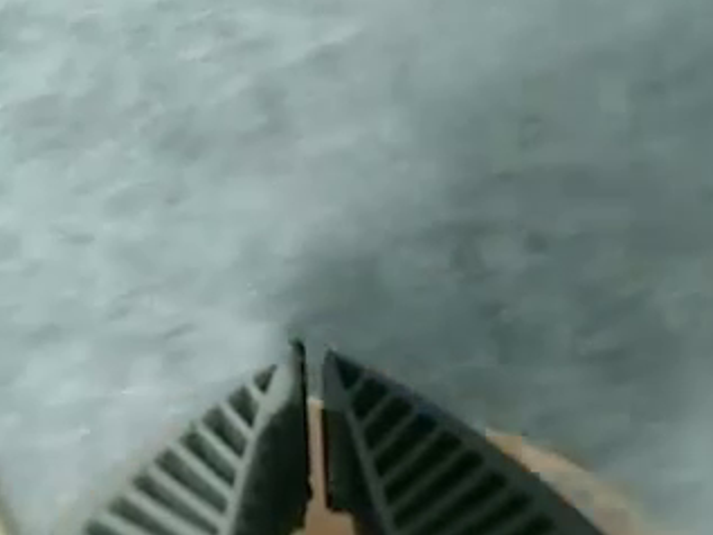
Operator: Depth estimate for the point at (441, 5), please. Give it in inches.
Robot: 6.3 inches
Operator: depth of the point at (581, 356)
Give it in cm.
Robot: 16.5 centimeters
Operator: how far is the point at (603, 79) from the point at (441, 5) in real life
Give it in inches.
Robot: 1.1 inches
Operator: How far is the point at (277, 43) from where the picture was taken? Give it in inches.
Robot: 6.5 inches
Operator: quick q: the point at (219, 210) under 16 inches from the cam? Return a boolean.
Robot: True
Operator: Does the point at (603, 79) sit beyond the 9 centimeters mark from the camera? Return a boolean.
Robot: True
